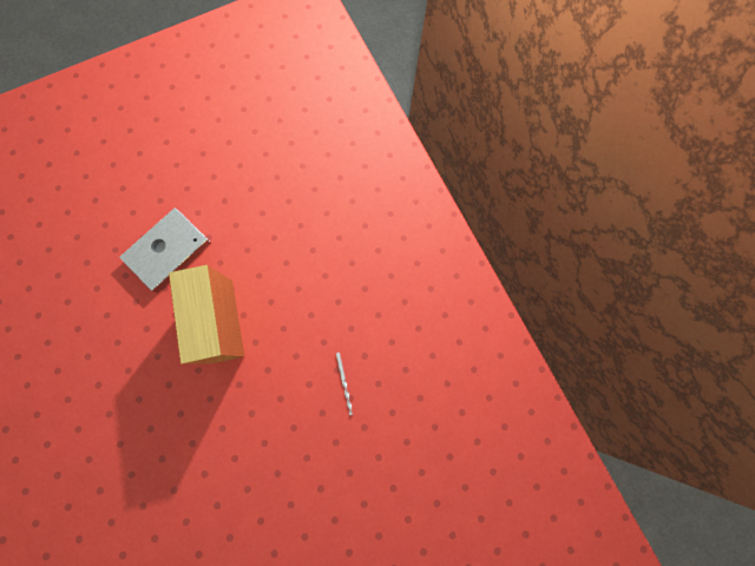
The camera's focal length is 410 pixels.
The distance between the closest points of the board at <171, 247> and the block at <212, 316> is 0.03 m.
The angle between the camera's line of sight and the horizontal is 79°.
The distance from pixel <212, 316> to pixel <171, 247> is 0.13 m.
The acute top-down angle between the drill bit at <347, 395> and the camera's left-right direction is 76°.
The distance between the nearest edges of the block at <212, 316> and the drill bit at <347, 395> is 0.10 m.
